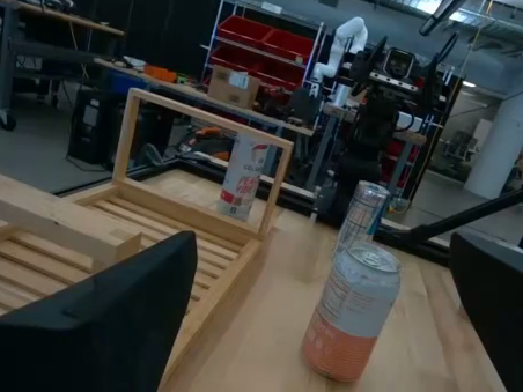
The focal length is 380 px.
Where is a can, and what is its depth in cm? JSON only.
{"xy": [361, 286], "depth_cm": 32.2}
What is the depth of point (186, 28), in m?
4.04
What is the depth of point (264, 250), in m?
0.56
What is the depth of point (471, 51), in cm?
452.3
